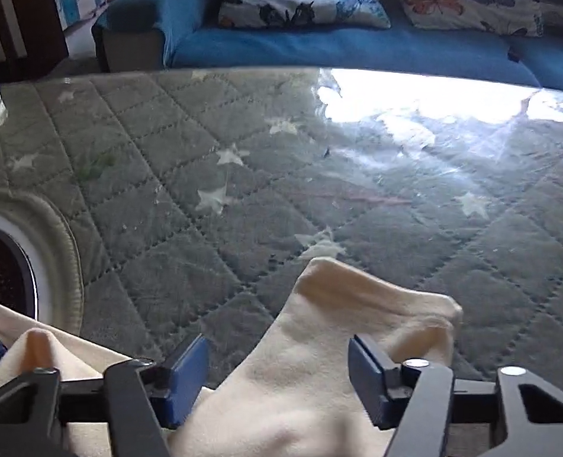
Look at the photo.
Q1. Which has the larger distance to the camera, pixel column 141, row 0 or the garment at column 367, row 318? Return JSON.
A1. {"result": "pixel column 141, row 0"}

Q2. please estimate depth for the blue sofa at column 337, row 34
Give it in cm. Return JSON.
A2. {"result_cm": 135.1}

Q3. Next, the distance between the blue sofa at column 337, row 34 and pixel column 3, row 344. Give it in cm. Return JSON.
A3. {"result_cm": 139.9}

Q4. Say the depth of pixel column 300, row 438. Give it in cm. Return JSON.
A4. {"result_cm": 13.1}

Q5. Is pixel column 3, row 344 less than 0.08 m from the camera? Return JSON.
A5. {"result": false}

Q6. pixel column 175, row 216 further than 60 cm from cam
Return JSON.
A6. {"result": false}

